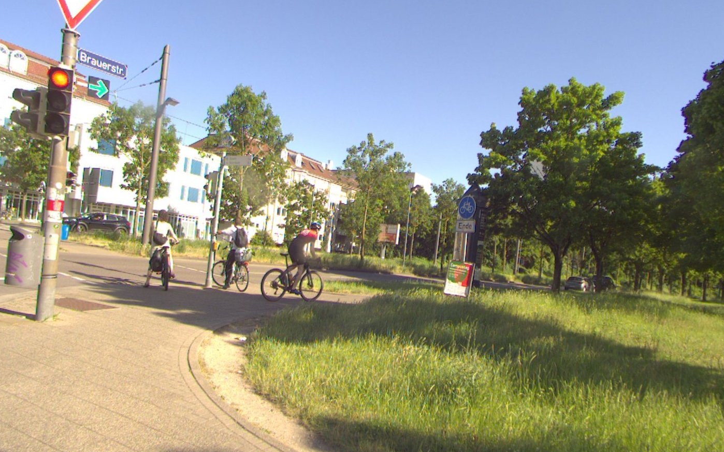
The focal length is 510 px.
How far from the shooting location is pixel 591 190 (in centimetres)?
2643

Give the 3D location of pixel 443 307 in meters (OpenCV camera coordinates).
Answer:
(1.70, 1.64, 10.56)

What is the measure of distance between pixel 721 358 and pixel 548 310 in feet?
11.9

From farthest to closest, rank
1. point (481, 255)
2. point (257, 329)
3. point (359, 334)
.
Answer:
point (481, 255) → point (257, 329) → point (359, 334)

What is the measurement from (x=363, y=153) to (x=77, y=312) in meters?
25.9

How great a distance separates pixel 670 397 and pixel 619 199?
18.8 metres

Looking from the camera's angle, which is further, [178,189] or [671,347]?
[178,189]

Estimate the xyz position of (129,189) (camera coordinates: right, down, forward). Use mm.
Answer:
(-22315, -3345, 49741)

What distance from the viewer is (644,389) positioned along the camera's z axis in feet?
17.8

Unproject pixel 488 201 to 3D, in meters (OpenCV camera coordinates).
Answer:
(6.22, -1.12, 25.18)

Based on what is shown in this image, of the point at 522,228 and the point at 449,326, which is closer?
the point at 449,326

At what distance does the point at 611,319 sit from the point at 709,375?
15.2ft

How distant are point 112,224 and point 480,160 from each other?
2478cm

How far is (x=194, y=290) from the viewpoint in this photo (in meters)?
12.2

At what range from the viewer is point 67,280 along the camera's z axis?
1151cm

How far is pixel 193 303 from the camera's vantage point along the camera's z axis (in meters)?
9.85

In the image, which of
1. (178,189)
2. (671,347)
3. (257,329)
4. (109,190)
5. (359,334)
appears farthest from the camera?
(178,189)

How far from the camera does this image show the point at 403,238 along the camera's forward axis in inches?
3114

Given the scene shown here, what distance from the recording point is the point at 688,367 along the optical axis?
829 cm

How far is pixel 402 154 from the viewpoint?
3416cm

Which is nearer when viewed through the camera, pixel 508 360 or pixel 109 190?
pixel 508 360

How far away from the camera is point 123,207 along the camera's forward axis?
57366 millimetres

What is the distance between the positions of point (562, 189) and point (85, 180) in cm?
3953
